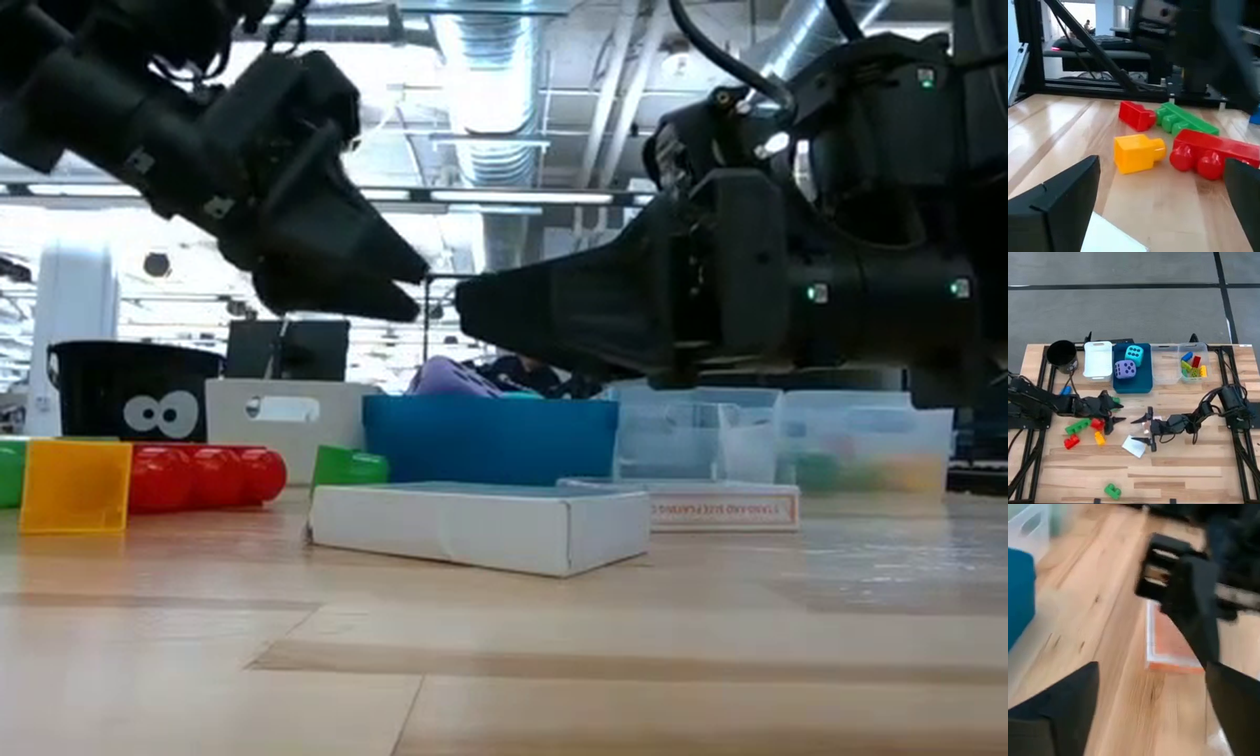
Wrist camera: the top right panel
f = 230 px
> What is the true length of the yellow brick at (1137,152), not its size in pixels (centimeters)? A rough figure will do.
6 cm
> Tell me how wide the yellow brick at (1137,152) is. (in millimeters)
41 mm
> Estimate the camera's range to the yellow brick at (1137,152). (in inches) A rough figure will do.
10 in
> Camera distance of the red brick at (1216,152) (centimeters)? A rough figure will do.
24 cm
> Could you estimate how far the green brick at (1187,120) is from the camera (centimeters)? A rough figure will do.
33 cm
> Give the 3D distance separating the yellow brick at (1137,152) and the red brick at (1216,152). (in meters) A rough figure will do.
0.08 m
